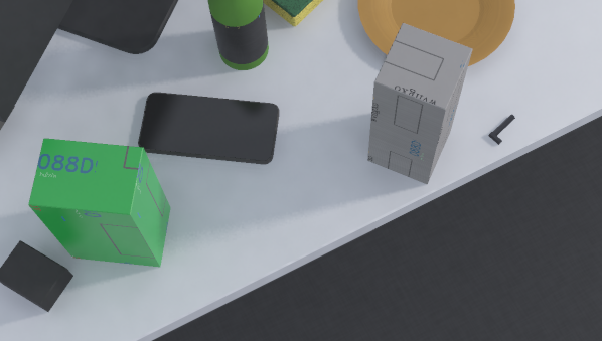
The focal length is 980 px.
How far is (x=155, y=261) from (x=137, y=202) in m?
0.128

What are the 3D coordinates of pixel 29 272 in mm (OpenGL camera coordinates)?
(-280, -105, -1006)

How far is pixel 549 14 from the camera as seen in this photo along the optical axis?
1.138 meters

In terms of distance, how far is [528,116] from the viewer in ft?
3.576

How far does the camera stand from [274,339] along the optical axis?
178.5cm

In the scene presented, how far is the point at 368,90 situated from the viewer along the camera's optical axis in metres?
1.108

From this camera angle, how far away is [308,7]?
3.714 feet

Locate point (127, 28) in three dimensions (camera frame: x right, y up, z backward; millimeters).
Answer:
(-202, 165, -1137)

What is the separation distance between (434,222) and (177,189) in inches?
34.84

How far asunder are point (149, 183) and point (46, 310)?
0.621 ft

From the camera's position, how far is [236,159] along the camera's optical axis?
42.26 inches

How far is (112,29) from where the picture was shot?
113.7 cm

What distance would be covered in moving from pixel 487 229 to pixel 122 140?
37.41 inches

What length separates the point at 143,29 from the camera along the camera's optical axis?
1136mm

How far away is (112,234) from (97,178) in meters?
0.074

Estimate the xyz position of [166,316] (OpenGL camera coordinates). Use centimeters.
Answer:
(-14.0, -15.2, -101.6)

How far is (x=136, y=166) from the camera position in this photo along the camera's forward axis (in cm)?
90.1
